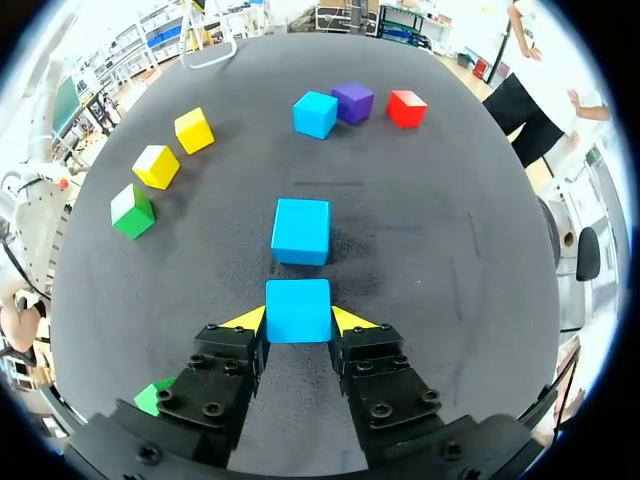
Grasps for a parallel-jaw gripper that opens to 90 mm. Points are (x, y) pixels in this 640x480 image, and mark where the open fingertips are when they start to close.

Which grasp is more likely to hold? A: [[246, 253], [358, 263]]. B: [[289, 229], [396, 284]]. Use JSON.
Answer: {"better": "A", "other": "finger_hits_object"}

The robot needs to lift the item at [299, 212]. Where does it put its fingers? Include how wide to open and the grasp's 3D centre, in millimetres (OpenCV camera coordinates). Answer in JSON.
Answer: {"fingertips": [[262, 238], [344, 240]], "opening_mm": 52, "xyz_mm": [-2, 5, 132]}

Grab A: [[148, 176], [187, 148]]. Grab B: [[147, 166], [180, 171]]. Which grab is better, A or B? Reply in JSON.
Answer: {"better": "B", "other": "finger_hits_object"}

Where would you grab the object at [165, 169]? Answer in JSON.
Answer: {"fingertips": [[136, 183], [186, 165]]}

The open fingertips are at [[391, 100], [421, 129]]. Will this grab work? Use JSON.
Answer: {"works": true}

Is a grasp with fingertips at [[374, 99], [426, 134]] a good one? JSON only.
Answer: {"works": true}

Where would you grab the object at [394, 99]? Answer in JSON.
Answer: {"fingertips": [[376, 98], [434, 130]]}

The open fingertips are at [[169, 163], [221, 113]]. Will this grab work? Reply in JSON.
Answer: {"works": false, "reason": "blocked"}

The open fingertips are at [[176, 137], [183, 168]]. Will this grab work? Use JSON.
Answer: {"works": false, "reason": "blocked"}

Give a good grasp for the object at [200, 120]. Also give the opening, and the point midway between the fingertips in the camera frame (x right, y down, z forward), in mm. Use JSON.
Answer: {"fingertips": [[174, 147], [220, 124]], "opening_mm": 53, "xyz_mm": [-110, -98, 177]}

